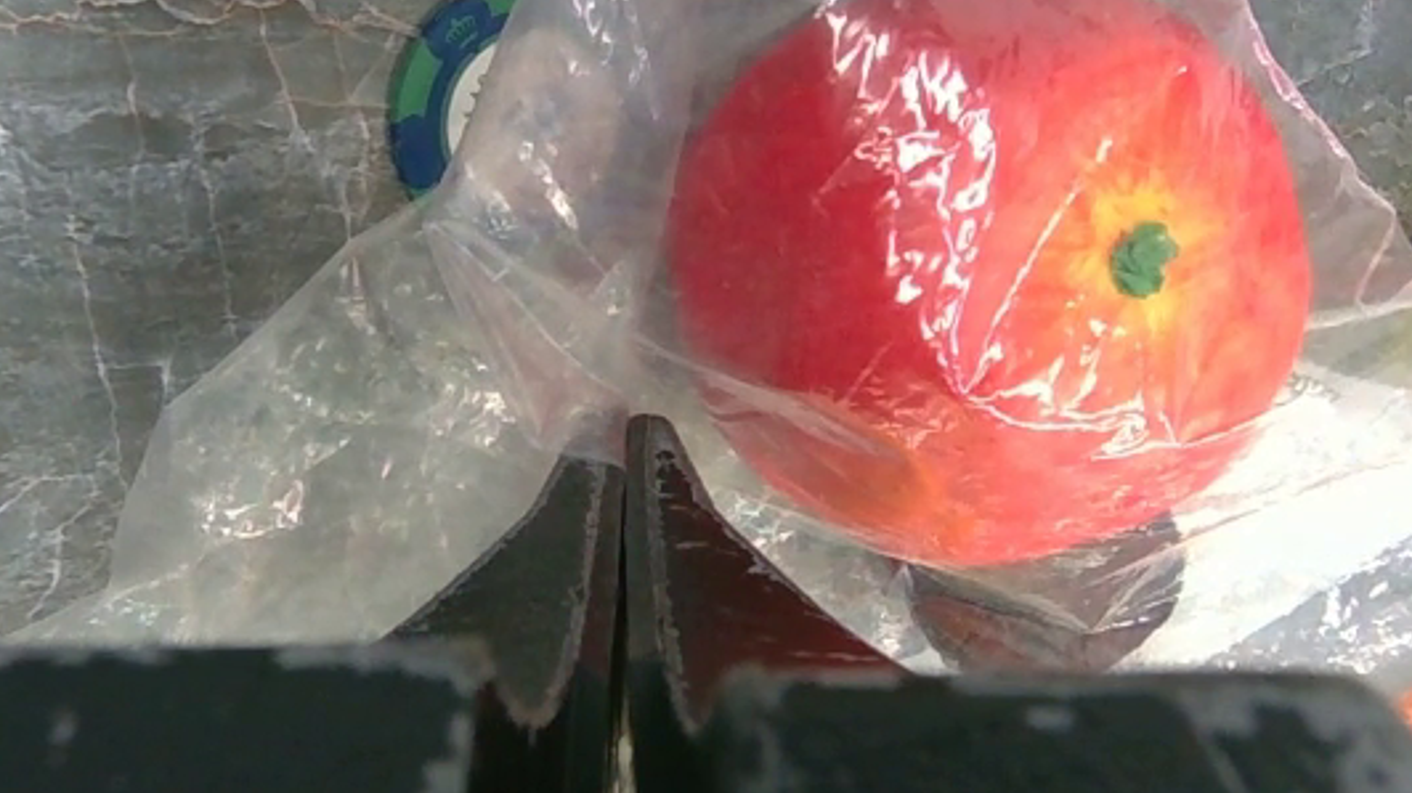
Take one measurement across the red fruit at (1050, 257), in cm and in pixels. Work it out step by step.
Physical size ≈ 8.2 cm
Opposite edges: (681, 319), (1299, 216)
Apparent size = sqrt((1299 - 681)^2 + (319 - 216)^2) = 627 px
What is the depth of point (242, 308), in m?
0.15
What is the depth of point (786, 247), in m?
0.14
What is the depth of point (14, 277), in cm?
13.9
